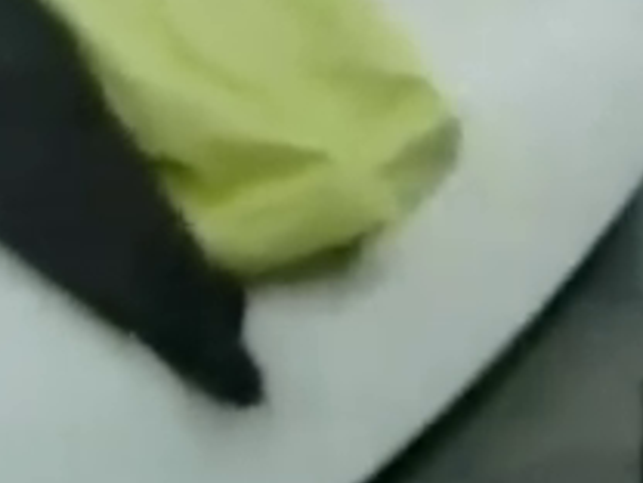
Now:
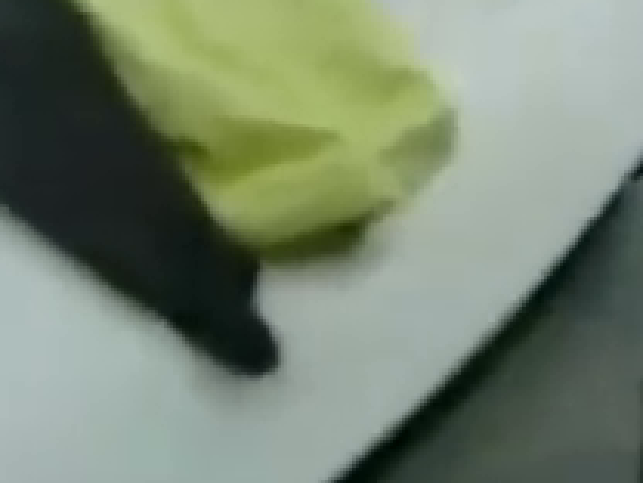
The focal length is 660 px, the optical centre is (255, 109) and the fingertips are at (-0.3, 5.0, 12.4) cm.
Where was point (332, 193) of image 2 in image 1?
[322, 216]
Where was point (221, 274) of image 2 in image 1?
[206, 303]
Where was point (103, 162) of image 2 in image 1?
[86, 185]
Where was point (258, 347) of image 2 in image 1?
[243, 380]
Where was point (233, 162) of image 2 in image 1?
[219, 182]
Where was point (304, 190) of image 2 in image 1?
[292, 213]
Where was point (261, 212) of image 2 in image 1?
[247, 237]
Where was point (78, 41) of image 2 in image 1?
[63, 58]
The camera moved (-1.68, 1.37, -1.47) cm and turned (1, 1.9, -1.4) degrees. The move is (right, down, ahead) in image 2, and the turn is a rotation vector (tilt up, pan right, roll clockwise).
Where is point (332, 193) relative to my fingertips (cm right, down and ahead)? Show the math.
In image 1: (322, 216)
Lens distortion: small
With the camera's turn undone = (322, 216) rotated by (-1, -1.9, 1.4) degrees = (297, 229)
Shift in y = 229 − 193 = 36 px
Pixels from centre = 229 − 109 = 120 px
Depth = (focal length × move down − pixels from centre × move ahead) / shift = (660 × 1.37 − 120 × (-1.47)) / 36 = (904.2 − (-176.4)) / 36 = 1080.6 / 36 = 30.0 cm
Right of the camera = (x − centre x) × depth / focal length = (332 − 255) × 30.0 / 660 = 3.5 cm
Down from the camera = (y − centre y) × depth / focal length = (193 − 109) × 30.0 / 660 = 3.8 cm
From the fingertips = (right, down, depth) − fingertips = (3.5, 3.8, 30.0) − (-0.3, 5.0, 12.4) = (3.8, -1.2, 17.6) cm
Between the fingers? no
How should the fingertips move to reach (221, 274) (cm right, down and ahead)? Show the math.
In image 1: (206, 303)
Lens distortion: small
With the camera's turn undone = (206, 303) rotated by (-1, -1.9, 1.4) degrees = (179, 315)
Shift in x = 179 − 221 = -42 px
Pixels from centre = 179 − 255 = -76 px
Depth = (focal length × move right − pixels from centre × move ahead) / shift = (660 × (-1.68) − (-76) × (-1.47)) / (-42) = (-1108.8 − 111.72) / (-42) = -1220.52 / (-42) = 29.1 cm
Right of the camera ≈ -1.5 cm
Down from the camera ≈ 7.4 cm
From the fingertips = (right, down, depth) − fingertips = (-1.5, 7.4, 29.1) − (-0.3, 5.0, 12.4) = (-1.2, 2.4, 16.7) cm
Between the fingers? no
